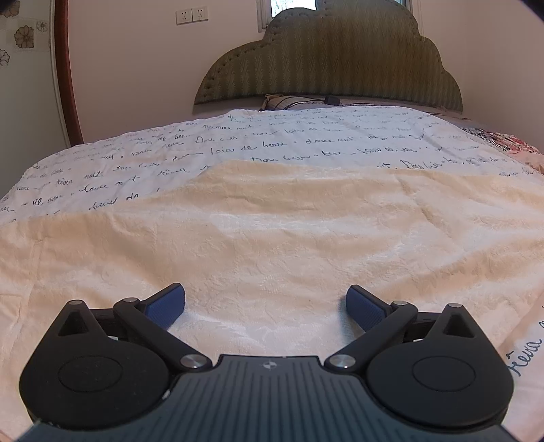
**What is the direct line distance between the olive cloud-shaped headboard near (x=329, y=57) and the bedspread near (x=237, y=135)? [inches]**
Best guess: 48.4 inches.

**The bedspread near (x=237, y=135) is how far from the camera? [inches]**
About 17.0 inches from the camera.

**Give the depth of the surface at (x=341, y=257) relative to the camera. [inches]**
The surface at (x=341, y=257) sits about 6.6 inches away.

